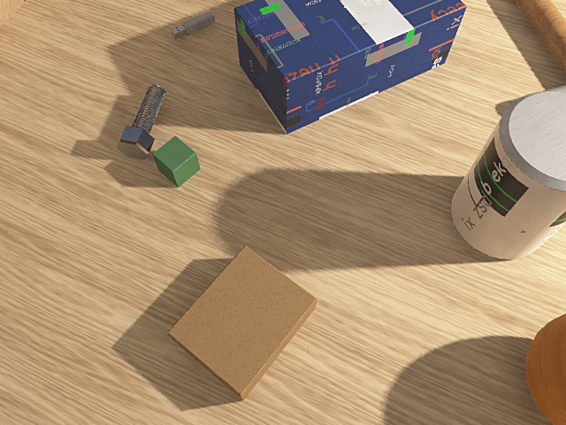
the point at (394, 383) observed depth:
0.346 metres
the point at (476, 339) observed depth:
0.360 metres
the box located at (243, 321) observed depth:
0.341 metres
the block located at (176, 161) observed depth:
0.399 metres
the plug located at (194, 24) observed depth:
0.486 metres
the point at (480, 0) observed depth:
0.517 metres
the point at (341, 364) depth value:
0.352 metres
